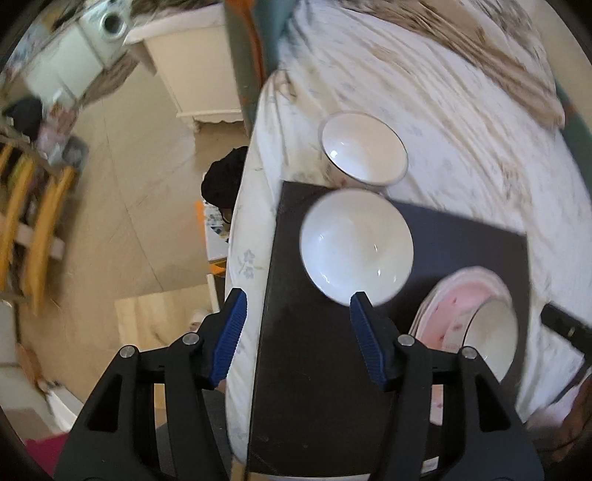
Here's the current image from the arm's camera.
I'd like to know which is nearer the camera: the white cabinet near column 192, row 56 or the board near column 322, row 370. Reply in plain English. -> The board is closer.
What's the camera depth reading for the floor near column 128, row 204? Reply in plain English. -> 76.3 centimetres, roughly.
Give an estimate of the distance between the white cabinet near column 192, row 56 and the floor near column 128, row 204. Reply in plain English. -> Roughly 64.2 centimetres in a straight line.
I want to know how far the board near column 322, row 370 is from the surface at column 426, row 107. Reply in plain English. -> I get 48.1 centimetres.
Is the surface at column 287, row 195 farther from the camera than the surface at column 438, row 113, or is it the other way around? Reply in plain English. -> The surface at column 438, row 113 is further.
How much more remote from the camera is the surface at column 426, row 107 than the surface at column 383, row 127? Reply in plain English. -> It's 8.1 centimetres farther away.
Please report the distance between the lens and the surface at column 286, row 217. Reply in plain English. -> Somewhere near 26.9 centimetres.
